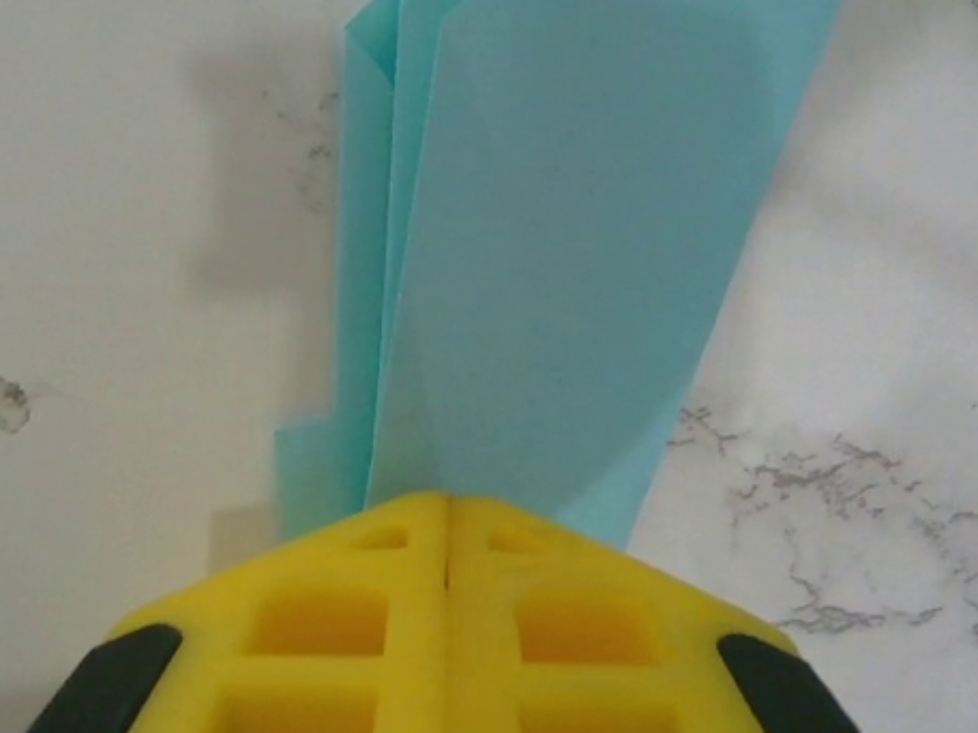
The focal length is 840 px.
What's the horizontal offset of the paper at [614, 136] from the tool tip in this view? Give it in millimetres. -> right: 20
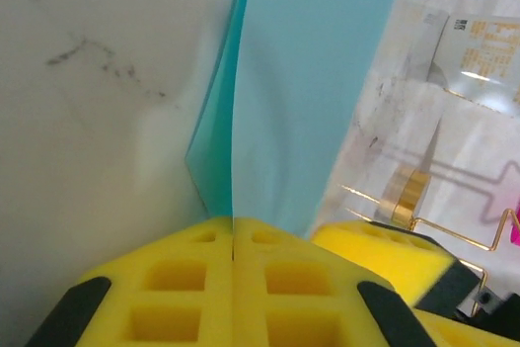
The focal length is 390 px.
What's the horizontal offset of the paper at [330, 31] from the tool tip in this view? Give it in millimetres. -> right: 30
